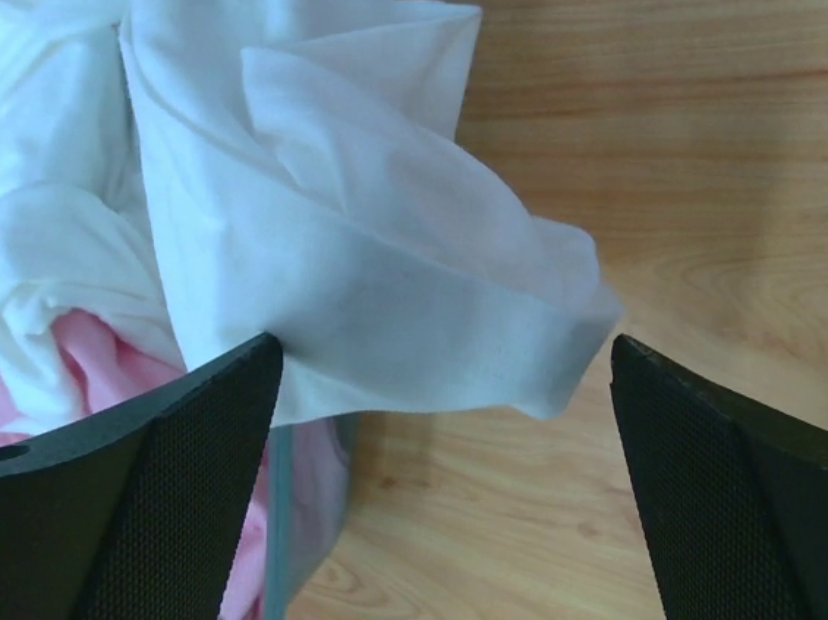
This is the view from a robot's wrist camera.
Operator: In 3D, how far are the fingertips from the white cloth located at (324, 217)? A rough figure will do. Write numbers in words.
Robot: five centimetres
